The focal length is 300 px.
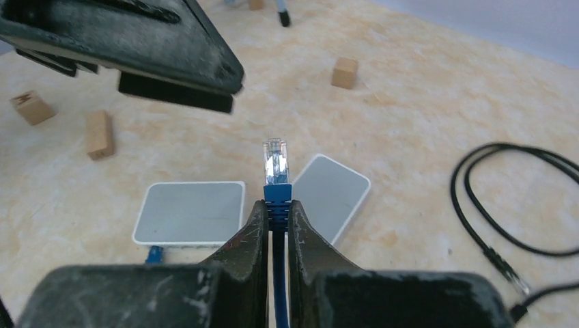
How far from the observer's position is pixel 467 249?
11.22 inches

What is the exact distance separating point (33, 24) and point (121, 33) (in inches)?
1.02

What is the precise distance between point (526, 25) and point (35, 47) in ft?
2.106

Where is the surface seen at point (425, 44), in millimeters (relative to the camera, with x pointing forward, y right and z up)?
(500, 231, 208)

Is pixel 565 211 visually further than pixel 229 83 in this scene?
Yes

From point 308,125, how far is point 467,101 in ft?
0.755

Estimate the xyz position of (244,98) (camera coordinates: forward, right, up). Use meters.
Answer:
(0.424, -0.065, 0.098)

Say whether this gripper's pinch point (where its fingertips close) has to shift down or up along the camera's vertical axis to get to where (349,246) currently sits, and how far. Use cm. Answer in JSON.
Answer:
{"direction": "down", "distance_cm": 5.8}

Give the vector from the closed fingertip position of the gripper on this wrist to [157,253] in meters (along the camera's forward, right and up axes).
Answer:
(0.126, -0.120, -0.061)

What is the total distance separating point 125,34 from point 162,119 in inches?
12.20

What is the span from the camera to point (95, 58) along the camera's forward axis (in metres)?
0.106

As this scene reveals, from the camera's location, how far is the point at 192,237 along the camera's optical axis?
0.905 feet

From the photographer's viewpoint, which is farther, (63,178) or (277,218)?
(63,178)

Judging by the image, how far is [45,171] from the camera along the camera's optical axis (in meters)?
0.352

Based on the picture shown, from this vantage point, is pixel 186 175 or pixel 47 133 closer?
pixel 186 175

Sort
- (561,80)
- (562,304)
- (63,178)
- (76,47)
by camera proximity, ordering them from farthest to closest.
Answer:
(561,80), (63,178), (562,304), (76,47)

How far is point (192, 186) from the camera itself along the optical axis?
310 millimetres

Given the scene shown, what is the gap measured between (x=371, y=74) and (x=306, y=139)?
169 millimetres

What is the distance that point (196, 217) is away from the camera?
0.945 feet

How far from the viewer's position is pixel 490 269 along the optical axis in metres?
0.273

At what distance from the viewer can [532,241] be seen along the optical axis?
28.9 centimetres

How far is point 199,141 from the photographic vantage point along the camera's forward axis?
1.234 feet

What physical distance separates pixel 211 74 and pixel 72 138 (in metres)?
0.361

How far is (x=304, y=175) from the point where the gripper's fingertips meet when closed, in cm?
16.8

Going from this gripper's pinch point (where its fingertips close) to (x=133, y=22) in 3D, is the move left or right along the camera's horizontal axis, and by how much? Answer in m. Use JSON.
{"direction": "left", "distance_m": 0.056}

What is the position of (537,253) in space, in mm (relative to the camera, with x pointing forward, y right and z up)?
(280, 238, -83)

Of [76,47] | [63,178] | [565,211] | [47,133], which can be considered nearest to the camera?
[76,47]
